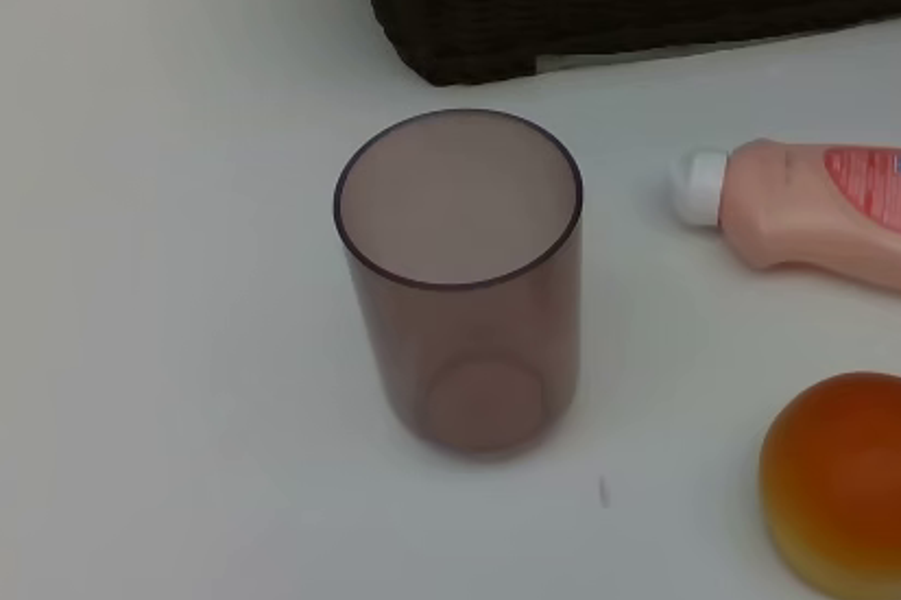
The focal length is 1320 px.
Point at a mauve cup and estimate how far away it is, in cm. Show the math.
Pixel: (457, 208)
Opposite edges: (458, 110), (458, 450)
Span in the image = 450 - 110 = 340 px
True span ≈ 10.6 cm
Distance from the camera = focal length * true span / span in the image = 1320 * 10.6 / 340 = 41.2 cm
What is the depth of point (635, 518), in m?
0.42
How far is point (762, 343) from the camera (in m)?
0.46
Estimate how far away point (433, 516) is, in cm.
41.7
